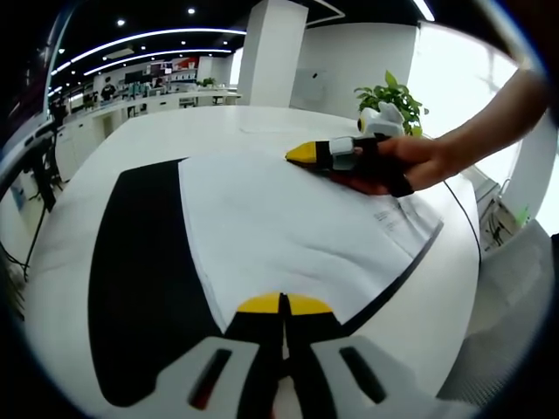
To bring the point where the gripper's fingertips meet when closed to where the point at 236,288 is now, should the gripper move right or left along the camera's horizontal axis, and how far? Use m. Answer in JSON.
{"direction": "left", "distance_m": 0.036}

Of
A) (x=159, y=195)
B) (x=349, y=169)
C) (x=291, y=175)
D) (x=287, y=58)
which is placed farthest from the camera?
(x=287, y=58)

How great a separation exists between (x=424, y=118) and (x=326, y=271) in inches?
103.69

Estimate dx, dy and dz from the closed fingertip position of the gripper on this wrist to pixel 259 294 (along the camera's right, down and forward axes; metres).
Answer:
(-0.019, 0.001, 0.003)

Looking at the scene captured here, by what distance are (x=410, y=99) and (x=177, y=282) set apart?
3.486ft

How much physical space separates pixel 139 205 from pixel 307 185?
217mm

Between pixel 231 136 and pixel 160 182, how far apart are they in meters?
0.232

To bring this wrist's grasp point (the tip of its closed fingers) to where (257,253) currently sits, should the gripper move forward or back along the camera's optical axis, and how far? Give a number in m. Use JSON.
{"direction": "forward", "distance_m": 0.032}

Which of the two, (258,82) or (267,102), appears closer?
(258,82)

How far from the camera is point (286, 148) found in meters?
0.346

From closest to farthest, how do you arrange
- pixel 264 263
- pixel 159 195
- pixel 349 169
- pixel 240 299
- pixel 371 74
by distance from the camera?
1. pixel 240 299
2. pixel 264 263
3. pixel 159 195
4. pixel 349 169
5. pixel 371 74

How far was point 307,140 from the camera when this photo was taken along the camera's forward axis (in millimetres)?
458

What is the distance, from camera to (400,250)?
0.545 ft

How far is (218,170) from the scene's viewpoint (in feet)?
0.822

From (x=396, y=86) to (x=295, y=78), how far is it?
3120 mm

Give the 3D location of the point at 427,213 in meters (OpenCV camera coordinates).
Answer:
(0.249, 0.007, 0.241)

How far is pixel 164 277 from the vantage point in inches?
4.47

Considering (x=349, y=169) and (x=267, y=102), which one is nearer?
(x=349, y=169)

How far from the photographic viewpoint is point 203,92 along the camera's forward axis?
1.982 m

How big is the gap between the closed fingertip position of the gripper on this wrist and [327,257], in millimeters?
54

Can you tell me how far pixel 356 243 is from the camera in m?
0.168

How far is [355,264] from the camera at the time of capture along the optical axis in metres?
0.148

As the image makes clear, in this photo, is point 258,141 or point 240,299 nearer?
point 240,299

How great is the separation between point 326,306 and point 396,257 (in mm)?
115

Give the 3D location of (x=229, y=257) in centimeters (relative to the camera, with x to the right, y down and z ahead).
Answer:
(-4.2, 3.8, 14.0)

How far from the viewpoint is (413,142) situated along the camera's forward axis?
0.588ft

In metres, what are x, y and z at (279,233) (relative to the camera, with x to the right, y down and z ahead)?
(-0.001, 0.022, 0.169)
